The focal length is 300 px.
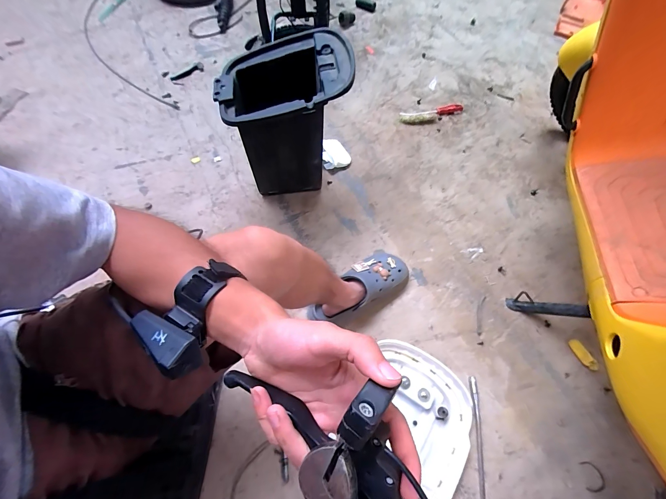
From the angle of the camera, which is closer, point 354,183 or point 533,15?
point 354,183

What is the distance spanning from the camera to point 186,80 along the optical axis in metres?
1.044

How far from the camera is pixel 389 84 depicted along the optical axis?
3.575 ft

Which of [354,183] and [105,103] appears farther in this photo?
[105,103]

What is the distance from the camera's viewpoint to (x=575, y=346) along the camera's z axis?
70.1 centimetres

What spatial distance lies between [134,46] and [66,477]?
52.97 inches

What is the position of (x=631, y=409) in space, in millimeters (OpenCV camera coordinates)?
(440, 235, 440)

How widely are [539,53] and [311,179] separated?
1125 mm

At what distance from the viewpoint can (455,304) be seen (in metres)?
0.753

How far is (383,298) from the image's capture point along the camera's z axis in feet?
2.375

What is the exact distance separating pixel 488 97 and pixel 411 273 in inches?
30.46

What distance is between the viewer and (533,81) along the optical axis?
1.118 meters

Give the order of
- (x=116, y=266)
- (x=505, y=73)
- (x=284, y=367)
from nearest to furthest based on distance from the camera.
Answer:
(x=284, y=367)
(x=116, y=266)
(x=505, y=73)

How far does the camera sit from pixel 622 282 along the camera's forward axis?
1.755 ft

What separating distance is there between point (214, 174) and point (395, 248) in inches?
23.54

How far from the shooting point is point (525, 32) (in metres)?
1.266

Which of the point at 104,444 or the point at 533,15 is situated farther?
the point at 533,15

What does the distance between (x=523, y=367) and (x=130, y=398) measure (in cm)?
76.5

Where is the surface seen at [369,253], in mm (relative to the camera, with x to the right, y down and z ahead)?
(100, 10, 813)

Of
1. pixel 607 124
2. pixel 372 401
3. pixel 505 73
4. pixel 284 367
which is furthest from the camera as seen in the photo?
pixel 505 73

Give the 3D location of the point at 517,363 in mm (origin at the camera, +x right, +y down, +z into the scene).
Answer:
(426, 264, 690)

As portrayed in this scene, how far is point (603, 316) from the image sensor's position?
20.91 inches

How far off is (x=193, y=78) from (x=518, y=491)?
145.7cm
